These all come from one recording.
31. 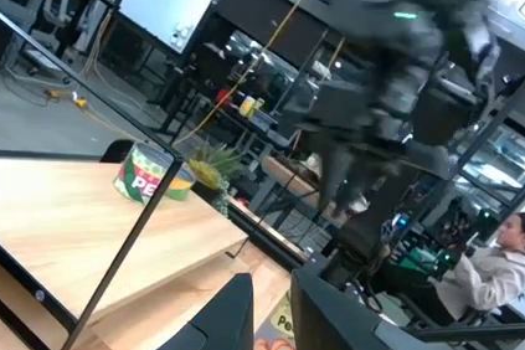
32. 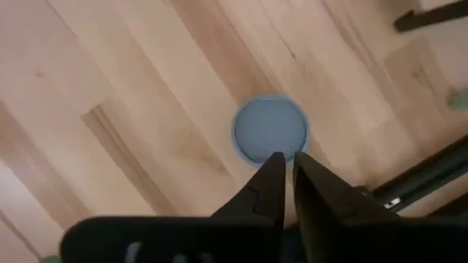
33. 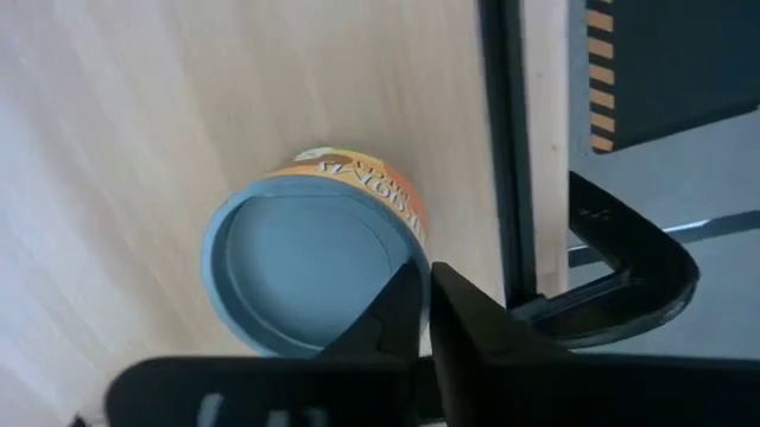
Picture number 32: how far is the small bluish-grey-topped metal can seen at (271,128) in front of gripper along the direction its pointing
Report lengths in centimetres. 14.7 cm in the pointing direction.
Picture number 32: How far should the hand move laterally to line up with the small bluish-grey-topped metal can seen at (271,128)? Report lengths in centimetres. Close to 0.3 cm to the left.
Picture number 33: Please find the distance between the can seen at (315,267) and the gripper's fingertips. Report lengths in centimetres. Distance is 3.3 cm.
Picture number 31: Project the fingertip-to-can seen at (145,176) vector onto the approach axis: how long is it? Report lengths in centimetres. It's 38.4 cm.
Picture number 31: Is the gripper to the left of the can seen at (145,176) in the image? no
